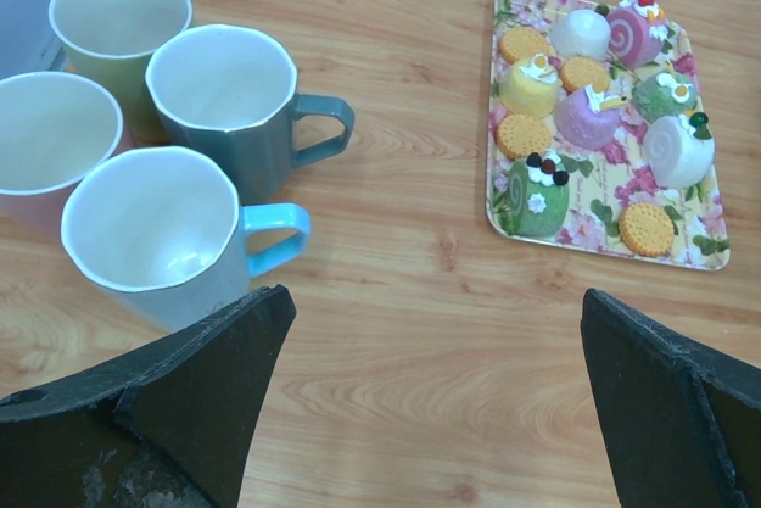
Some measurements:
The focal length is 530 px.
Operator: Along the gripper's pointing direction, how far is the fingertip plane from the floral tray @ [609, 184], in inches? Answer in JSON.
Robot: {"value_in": 9.8}
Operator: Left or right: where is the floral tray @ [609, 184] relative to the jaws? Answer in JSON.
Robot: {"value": "right"}
